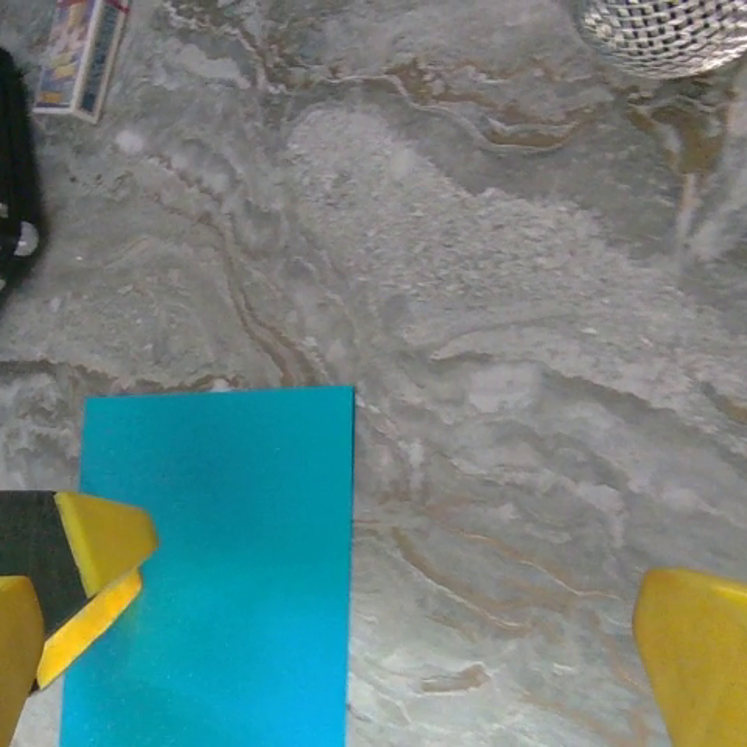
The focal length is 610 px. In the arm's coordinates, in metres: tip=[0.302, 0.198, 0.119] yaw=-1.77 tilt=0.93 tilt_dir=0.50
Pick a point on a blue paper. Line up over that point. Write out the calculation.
Blue paper: pixel (227, 654)
Going straight down, the gripper lands at: (577, 555)
Offset right in the image ≈ -0.147 m
Offset up in the image ≈ -0.044 m
Image right, in the arm's axes = (cos(yaw), sin(yaw)) = (cos(-1.77), sin(-1.77)) = (-0.198, -0.980)
Image up, in the arm's axes = (-sin(yaw), cos(yaw)) = (0.980, -0.198)
Move = offset right * image right + offset up * image up = -0.147 * (-0.198, -0.980) + (-0.044) * (0.980, -0.198) = (-0.014, 0.153) m
Target = tip + move = (0.302, 0.198) + (-0.014, 0.153) = (0.288, 0.351) m
Length of the move = sqrt((-0.014)^2 + 0.153^2) = 0.154 m
Lined up to begin with (within 0.02 m)? 0.154 >= 0.02, so no
